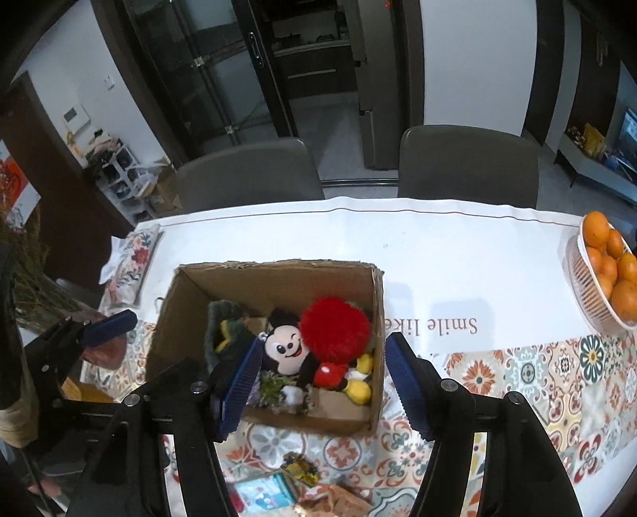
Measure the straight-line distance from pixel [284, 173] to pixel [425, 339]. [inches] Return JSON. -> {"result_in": 15.8}
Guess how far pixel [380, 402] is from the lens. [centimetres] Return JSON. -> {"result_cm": 15.4}
